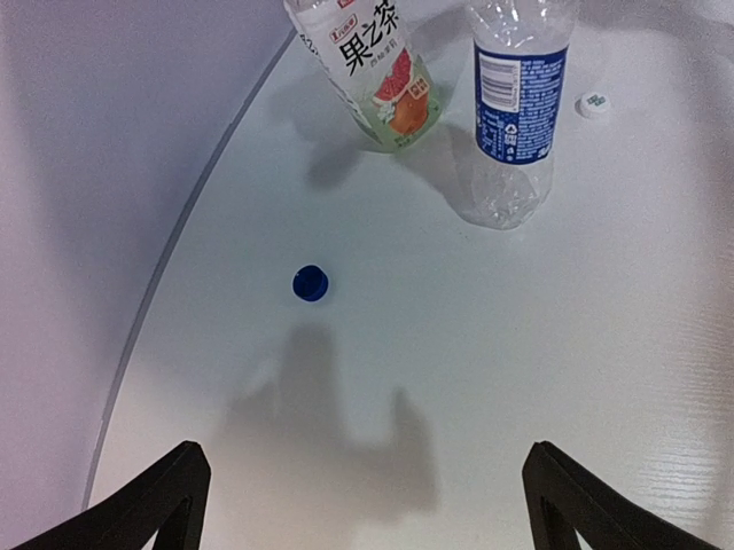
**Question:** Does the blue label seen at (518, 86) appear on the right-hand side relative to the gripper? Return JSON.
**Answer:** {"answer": true}

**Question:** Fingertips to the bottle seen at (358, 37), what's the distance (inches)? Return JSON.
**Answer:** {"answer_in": 11.1}

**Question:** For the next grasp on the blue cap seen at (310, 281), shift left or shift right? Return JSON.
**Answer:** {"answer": "left"}

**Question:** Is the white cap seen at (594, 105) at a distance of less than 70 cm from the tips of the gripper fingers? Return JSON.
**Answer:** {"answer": true}

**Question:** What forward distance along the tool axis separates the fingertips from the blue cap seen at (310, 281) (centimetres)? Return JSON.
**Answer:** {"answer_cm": 24.2}

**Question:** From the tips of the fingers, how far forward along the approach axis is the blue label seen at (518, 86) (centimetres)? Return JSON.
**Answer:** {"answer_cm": 14.7}

